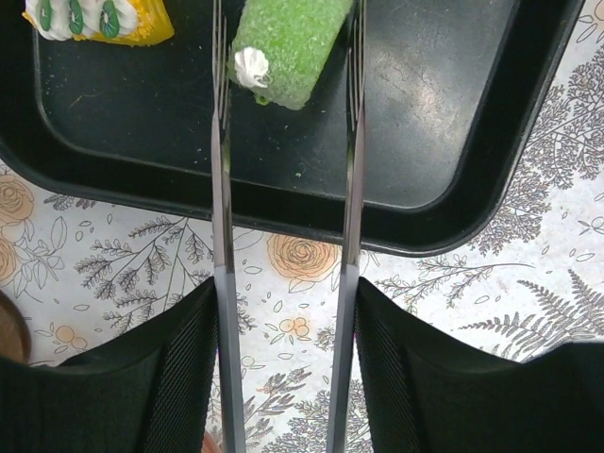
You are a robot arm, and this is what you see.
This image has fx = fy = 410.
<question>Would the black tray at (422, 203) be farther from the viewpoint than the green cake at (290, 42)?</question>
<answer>yes</answer>
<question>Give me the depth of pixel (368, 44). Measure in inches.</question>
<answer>7.3</answer>
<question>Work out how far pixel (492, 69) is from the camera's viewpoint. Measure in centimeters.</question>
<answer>18.9</answer>
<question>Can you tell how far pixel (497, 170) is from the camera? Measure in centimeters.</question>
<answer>18.7</answer>
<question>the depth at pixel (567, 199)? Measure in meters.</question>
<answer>0.215</answer>
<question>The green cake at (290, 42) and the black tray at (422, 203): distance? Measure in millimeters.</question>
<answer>111</answer>
